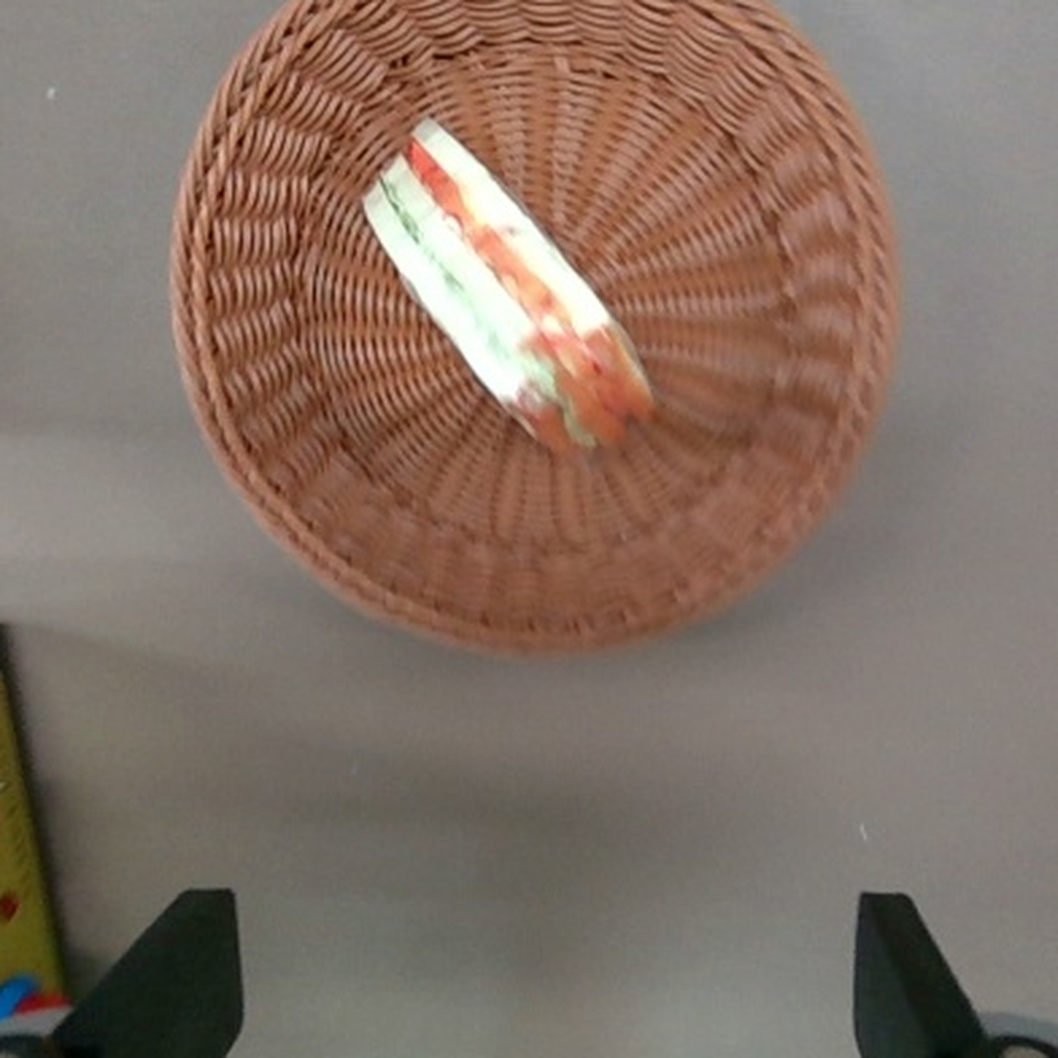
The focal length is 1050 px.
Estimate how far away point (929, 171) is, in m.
0.455
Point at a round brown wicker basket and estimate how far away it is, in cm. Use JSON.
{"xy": [665, 125], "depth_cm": 44.0}
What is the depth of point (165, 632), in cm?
52.8
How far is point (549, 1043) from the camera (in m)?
0.612
